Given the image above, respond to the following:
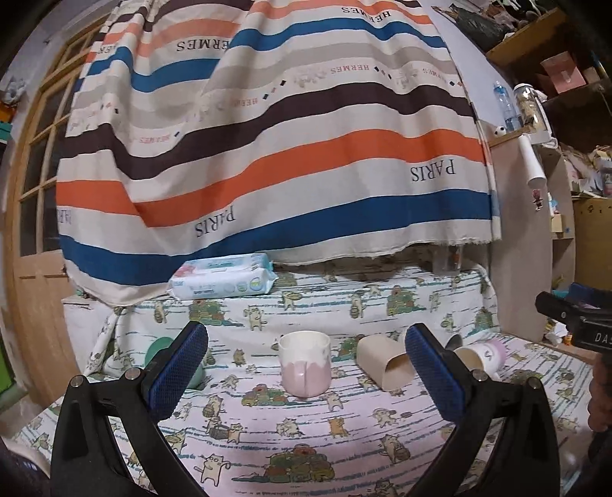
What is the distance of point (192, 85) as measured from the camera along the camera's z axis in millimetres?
422

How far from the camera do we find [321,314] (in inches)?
17.04

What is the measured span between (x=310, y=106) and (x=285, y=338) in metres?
0.47

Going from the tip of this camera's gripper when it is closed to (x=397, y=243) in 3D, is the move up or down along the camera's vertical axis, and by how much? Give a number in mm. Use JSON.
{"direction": "up", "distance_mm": 58}

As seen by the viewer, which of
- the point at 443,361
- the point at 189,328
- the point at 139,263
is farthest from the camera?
the point at 139,263

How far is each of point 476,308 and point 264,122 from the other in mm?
705

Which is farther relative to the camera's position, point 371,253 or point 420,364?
point 371,253

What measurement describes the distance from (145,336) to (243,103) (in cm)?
56.9

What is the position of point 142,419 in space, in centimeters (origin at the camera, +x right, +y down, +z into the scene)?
(-4.7, 4.8, 4.3)

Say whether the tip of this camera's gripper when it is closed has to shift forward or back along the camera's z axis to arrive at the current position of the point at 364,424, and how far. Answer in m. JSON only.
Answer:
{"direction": "forward", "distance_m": 0.121}

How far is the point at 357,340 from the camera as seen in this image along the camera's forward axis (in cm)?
44.7

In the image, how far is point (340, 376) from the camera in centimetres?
38.6

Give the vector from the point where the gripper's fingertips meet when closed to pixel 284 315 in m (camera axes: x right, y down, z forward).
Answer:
(-0.037, 0.077, 0.292)

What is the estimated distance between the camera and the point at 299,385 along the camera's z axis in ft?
1.02

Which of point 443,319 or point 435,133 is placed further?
point 443,319

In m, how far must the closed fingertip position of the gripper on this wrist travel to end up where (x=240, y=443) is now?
0.24

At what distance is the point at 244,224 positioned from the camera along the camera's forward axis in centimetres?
49.2

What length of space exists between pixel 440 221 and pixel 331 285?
0.28m

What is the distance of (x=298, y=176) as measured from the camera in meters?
0.46

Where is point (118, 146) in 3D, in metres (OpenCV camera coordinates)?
(-0.418, -0.244, 0.360)

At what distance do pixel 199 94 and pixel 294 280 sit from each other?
48.2 cm

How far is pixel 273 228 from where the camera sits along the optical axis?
486mm

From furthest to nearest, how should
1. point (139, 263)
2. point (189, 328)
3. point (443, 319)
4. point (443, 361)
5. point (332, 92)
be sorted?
point (443, 319), point (332, 92), point (139, 263), point (189, 328), point (443, 361)

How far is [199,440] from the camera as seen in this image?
0.695ft

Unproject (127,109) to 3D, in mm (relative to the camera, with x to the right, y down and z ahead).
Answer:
(-458, -376, 388)

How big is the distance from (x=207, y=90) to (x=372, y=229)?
1.497ft

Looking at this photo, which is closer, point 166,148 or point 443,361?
point 443,361
